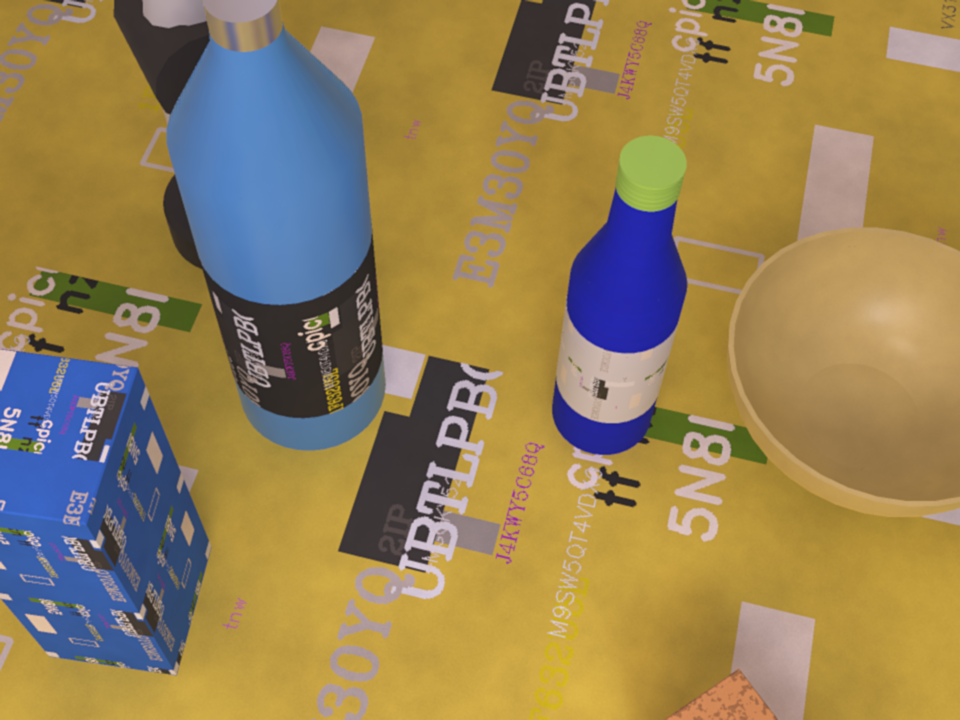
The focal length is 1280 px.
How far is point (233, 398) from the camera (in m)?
0.771
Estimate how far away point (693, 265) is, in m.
0.828
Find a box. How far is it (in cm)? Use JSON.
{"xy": [94, 515], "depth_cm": 52.1}
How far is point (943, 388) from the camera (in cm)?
77.1
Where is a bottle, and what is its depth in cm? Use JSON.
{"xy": [623, 306], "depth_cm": 62.9}
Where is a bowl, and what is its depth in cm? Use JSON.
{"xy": [855, 368], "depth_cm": 78.5}
